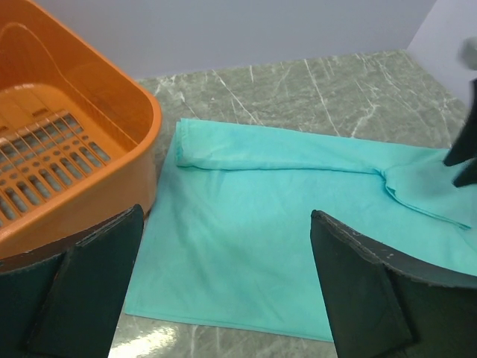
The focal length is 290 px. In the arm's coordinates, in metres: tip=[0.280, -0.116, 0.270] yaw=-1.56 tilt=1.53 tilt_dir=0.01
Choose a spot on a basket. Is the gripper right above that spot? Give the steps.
Basket: at (80, 127)
Going straight down, the gripper lands at: (204, 322)
Error right in the picture ≈ -0.229 m
Error up in the picture ≈ 0.281 m
Picture right, in the arm's axes = (cos(yaw), sin(yaw)) = (cos(-1.56), sin(-1.56)) = (0.011, -1.000)
Picture up, in the arm's axes = (-sin(yaw), cos(yaw)) = (1.000, 0.011)
Move = error right × picture right + error up × picture up = -0.229 × (0.011, -1.000) + 0.281 × (1.000, 0.011) = (0.278, 0.232) m
Target = tip + move = (0.280, -0.116) + (0.278, 0.232) = (0.558, 0.116) m
Length of the move = √(0.278² + 0.232²) = 0.362 m
Lined up (within 0.02 m)? 0.362 ≥ 0.02, so no
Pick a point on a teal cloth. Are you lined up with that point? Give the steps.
Teal cloth: at (226, 256)
Going straight down, the gripper lands at: (204, 322)
Error right in the picture ≈ 0.024 m
Error up in the picture ≈ 0.085 m
Picture right, in the arm's axes = (cos(yaw), sin(yaw)) = (cos(-1.56), sin(-1.56)) = (0.011, -1.000)
Picture up, in the arm's axes = (-sin(yaw), cos(yaw)) = (1.000, 0.011)
Move = error right × picture right + error up × picture up = 0.024 × (0.011, -1.000) + 0.085 × (1.000, 0.011) = (0.085, -0.023) m
Target = tip + move = (0.280, -0.116) + (0.085, -0.023) = (0.365, -0.139) m
Length of the move = √(0.085² + (-0.023)²) = 0.088 m
Lined up (within 0.02 m)? 0.088 ≥ 0.02, so no
